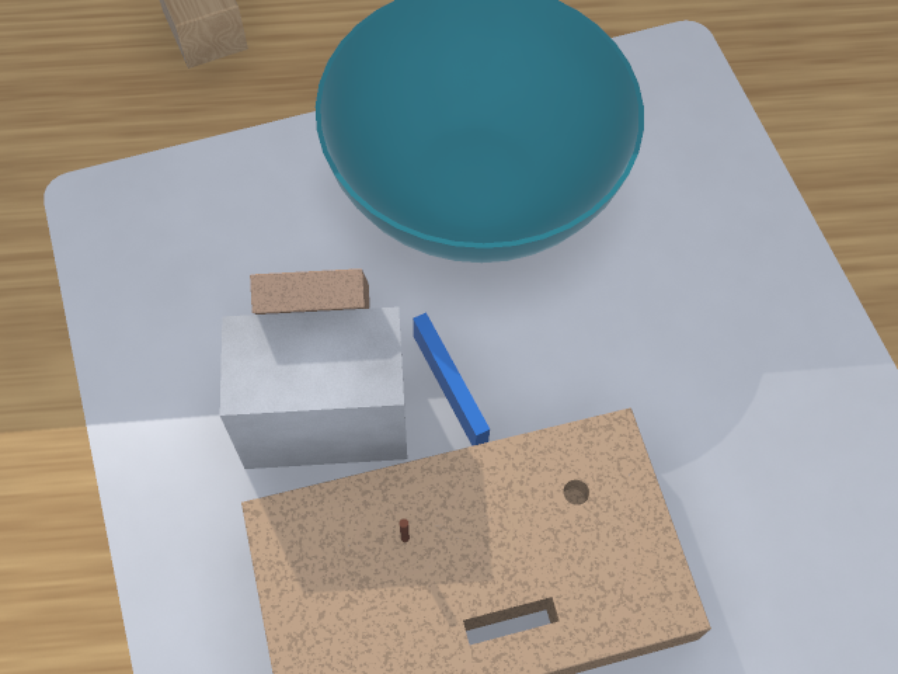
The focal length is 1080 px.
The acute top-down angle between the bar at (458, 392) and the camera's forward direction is 28 degrees.
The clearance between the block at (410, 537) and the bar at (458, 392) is 0.7 centimetres.
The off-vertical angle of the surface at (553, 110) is 45 degrees.
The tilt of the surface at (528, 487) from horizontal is 0 degrees.
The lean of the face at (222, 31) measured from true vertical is 0 degrees.
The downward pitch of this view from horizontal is 64 degrees.
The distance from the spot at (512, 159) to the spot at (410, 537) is 26.1 centimetres.
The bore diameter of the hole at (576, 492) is 1.4 centimetres.
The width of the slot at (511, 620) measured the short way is 1.2 centimetres.
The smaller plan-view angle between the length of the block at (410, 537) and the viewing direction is 74 degrees.
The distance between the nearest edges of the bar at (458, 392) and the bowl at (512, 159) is 3.2 centimetres.
